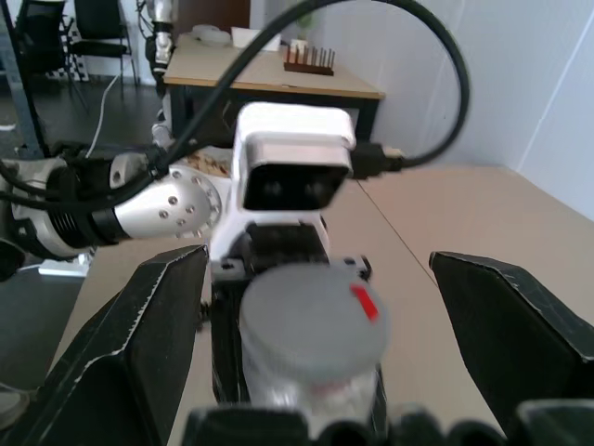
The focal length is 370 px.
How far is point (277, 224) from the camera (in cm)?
17.0
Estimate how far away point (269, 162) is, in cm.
13.3
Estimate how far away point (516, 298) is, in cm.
6.9
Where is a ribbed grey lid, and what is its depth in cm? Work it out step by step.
Position in the image: (314, 321)
Opposite edges: (239, 323), (387, 323)
Size in pixels = 387 - 239 = 148 px
Actual size ≈ 4.3 cm
Distance from the camera = focal length × actual size / size in pixels = 370 × 4.3 / 148 = 10.8 cm
